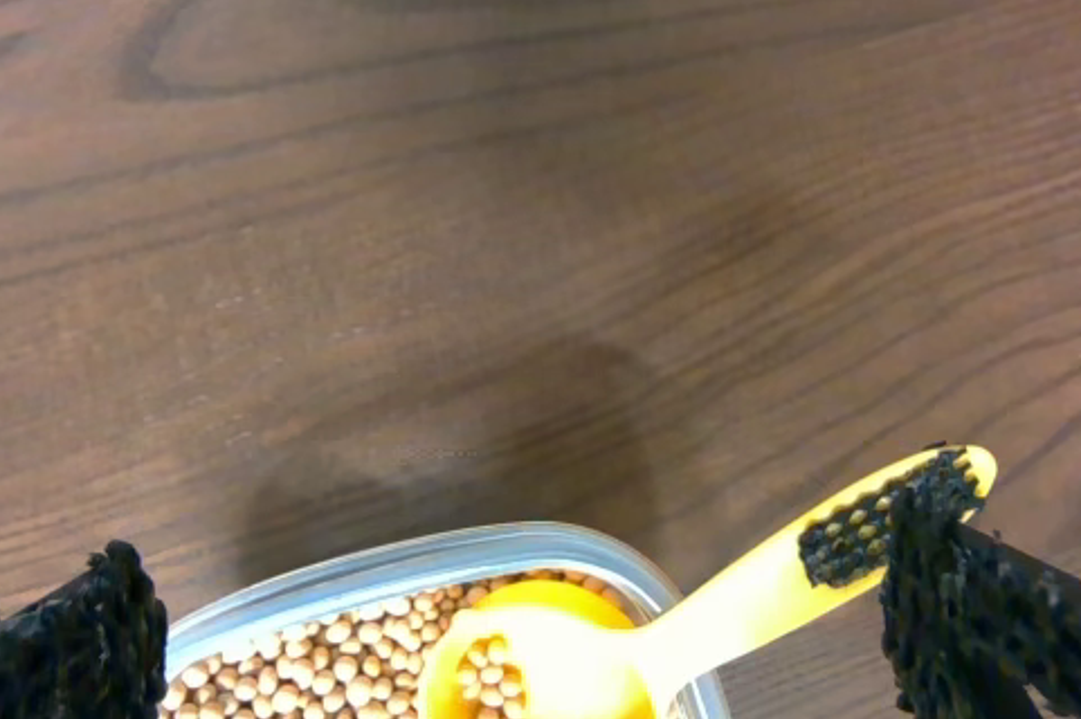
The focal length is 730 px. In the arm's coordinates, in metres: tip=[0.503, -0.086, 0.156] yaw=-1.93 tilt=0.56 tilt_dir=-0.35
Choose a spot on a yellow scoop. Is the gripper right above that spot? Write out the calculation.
Yellow scoop: at (605, 668)
Spot straight below the gripper: (500, 523)
Gap right in the image ~ 0.026 m
Gap up in the image ~ -0.034 m
Image right, in the arm's axes = (cos(yaw), sin(yaw)) = (cos(-1.93), sin(-1.93)) = (-0.352, -0.936)
Image up, in the arm's axes = (-sin(yaw), cos(yaw)) = (0.936, -0.352)
Move = gap right * image right + gap up * image up = 0.026 * (-0.352, -0.936) + (-0.034) * (0.936, -0.352) = (-0.041, -0.012) m
Target = tip + move = (0.503, -0.086) + (-0.041, -0.012) = (0.462, -0.098) m
Length of the move = sqrt((-0.041)**2 + (-0.012)**2) = 0.043 m
Lined up (within 0.02 m)? 0.043 >= 0.02, so no
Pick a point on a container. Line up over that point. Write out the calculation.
Container: at (461, 556)
Spot straight below the gripper: (500, 523)
Gap right in the image ~ -0.010 m
Gap up in the image ~ -0.008 m
Image right, in the arm's axes = (cos(yaw), sin(yaw)) = (cos(-1.93), sin(-1.93)) = (-0.352, -0.936)
Image up, in the arm's axes = (-sin(yaw), cos(yaw)) = (0.936, -0.352)
Move = gap right * image right + gap up * image up = -0.010 * (-0.352, -0.936) + (-0.008) * (0.936, -0.352) = (-0.004, 0.012) m
Target = tip + move = (0.503, -0.086) + (-0.004, 0.012) = (0.499, -0.074) m
Length of the move = sqrt((-0.004)**2 + 0.012**2) = 0.013 m
Lined up before moving (within 0.02 m)? 0.013 < 0.02, so yes
